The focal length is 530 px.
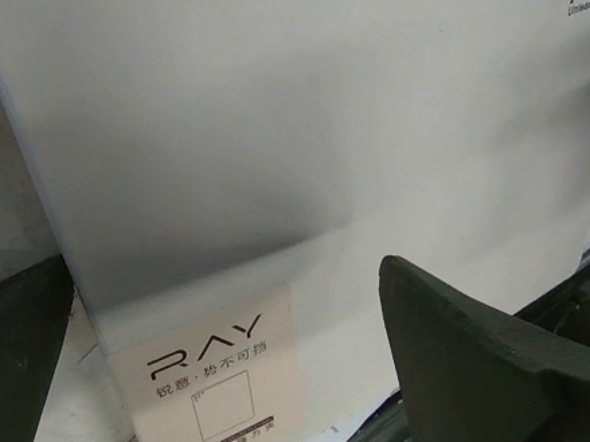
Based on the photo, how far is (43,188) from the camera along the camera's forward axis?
4.54 inches

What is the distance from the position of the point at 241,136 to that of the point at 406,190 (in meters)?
0.070

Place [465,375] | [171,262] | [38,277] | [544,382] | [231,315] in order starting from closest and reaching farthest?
1. [544,382]
2. [465,375]
3. [38,277]
4. [171,262]
5. [231,315]

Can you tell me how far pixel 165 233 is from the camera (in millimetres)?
139

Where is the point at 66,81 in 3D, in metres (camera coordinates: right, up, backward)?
(-0.049, 0.030, -0.107)

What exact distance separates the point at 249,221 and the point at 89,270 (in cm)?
4.6

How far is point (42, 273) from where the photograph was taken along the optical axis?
126 millimetres

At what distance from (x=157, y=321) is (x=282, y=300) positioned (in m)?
0.043

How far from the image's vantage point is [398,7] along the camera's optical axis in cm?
14.7

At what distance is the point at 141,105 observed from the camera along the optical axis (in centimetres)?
11.9

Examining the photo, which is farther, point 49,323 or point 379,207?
point 379,207

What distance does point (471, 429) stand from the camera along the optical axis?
94 millimetres

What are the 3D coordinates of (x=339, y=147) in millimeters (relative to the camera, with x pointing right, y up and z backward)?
(13, 22, -159)

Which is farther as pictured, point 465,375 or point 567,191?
point 567,191

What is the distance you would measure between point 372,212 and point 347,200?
0.014m

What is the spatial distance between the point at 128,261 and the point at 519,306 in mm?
209

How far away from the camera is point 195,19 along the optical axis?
0.381ft

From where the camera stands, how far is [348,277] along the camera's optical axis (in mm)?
190

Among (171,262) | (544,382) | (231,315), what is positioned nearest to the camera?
(544,382)

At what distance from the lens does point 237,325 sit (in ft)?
0.560

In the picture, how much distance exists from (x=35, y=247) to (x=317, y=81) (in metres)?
0.090

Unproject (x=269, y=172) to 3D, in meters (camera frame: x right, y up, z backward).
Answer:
(-0.007, 0.014, -0.149)
